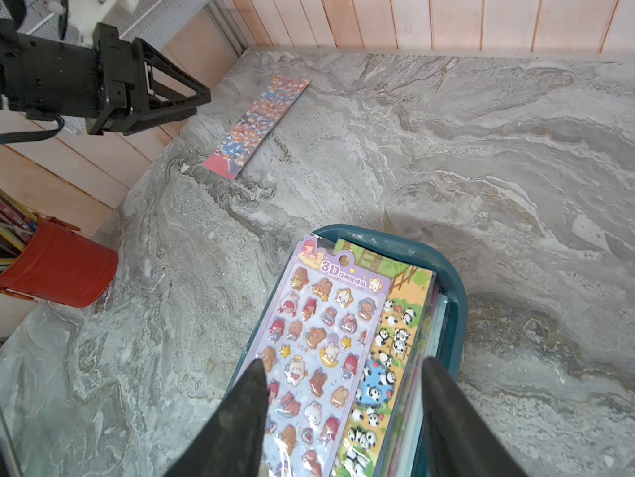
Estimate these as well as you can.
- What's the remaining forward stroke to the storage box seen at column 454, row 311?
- Roughly 0.116m
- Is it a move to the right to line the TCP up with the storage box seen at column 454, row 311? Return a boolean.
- True
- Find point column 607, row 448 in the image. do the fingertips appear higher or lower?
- Higher
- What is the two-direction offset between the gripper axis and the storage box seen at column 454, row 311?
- 0.085m right / 0.090m down
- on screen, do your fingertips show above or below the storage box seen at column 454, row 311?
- Below
